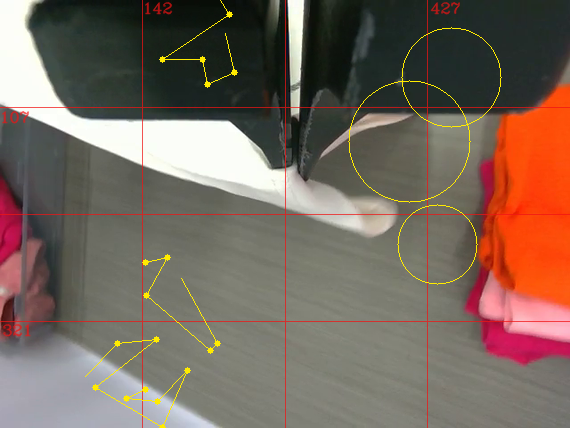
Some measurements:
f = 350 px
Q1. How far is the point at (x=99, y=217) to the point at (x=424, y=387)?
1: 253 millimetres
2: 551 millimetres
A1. 2

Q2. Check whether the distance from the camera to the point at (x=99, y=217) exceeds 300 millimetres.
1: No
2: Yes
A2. 2

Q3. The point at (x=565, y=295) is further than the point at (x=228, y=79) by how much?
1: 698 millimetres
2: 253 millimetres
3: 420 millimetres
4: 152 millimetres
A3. 2

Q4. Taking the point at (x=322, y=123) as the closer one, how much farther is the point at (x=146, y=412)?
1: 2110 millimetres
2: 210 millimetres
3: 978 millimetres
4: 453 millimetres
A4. 4

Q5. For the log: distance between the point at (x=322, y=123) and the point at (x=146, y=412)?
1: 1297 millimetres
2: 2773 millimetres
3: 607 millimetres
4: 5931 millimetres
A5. 3

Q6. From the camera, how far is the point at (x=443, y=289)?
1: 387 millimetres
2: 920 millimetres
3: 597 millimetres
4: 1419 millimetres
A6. 1

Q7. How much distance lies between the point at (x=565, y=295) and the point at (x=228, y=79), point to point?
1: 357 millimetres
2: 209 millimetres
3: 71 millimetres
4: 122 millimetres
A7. 1

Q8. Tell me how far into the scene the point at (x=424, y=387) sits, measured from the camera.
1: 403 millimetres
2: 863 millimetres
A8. 1

